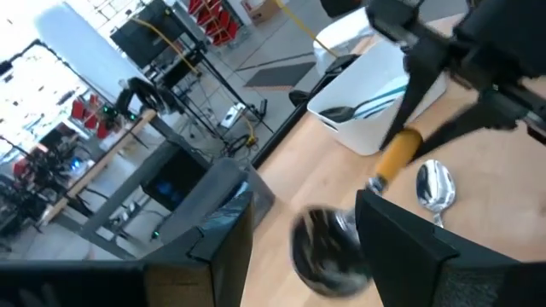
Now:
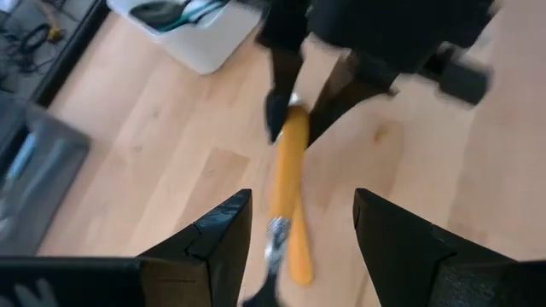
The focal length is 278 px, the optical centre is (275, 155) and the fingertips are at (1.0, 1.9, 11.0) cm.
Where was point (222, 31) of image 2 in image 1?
[383, 123]
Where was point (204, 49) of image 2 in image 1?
[367, 135]
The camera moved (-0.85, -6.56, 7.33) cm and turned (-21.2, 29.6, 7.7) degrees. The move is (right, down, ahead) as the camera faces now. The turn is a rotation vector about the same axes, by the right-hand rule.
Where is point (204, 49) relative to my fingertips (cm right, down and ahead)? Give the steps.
In image 1: (367, 135)
Lens distortion: small
With the camera's turn undone = (367, 135) rotated by (21.2, -29.6, -7.7) degrees = (209, 21)
Disparity in y = 21 − 49 = -28 px
Pixels from centre = 21 − 155 = -134 px
Depth = (focal length × move down − pixels from centre × move ahead) ÷ disparity = (278 × (-6.56) − (-134) × 7.33) ÷ (-28) = (-1823.68 − (-982.22)) ÷ (-28) = -841.46 ÷ (-28) = 30.1 cm
Right of the camera ≈ -7.8 cm
Down from the camera ≈ -11.7 cm
Offset = (right, down, depth) − fingertips = (-7.8, -11.7, 30.1) − (1.0, 1.9, 11.0) = (-8.8, -13.6, 19.1) cm
Between the fingers? no
